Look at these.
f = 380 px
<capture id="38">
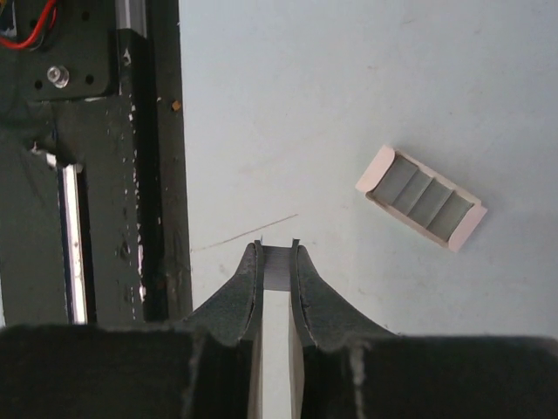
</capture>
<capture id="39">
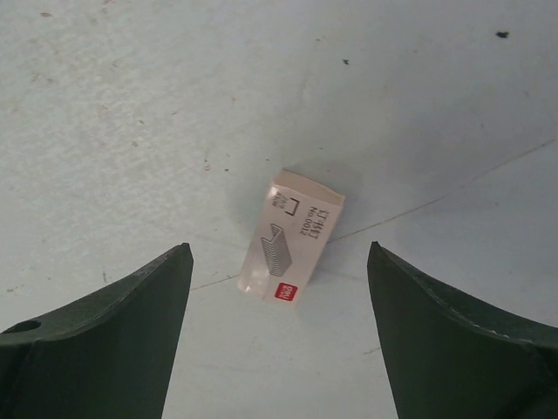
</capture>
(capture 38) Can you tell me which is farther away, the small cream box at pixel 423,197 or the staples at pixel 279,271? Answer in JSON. {"value": "small cream box"}
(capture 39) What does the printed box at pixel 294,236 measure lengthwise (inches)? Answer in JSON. {"value_in": 2.2}
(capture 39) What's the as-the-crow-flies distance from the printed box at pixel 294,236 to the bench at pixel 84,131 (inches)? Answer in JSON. {"value_in": 4.1}
